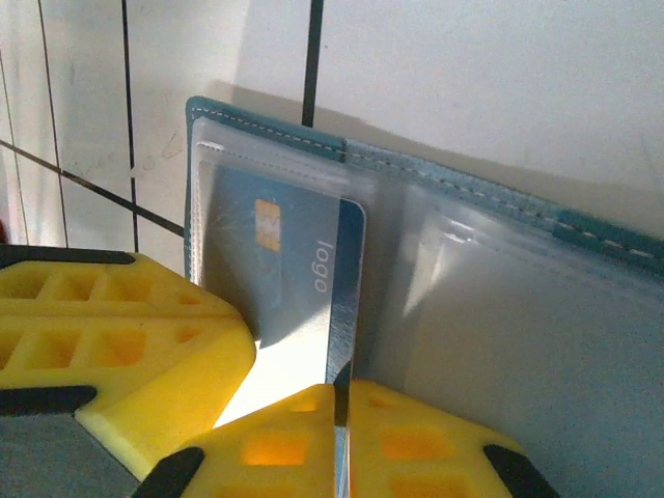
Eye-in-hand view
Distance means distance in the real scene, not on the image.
Question: I'm wondering how far the spot at pixel 279,84 is from the spot at pixel 68,27.
Answer: I get 15.0cm.

Question: I'm wondering how far the spot at pixel 554,455 is from the spot at pixel 252,70.
Answer: I get 10.7cm.

Question: I'm wondering how far the spot at pixel 325,169 is from the spot at pixel 123,211.
Answer: I get 12.9cm.

Question: At what distance from the camera does the spot at pixel 279,84 appear?
Answer: 10.0cm or so.

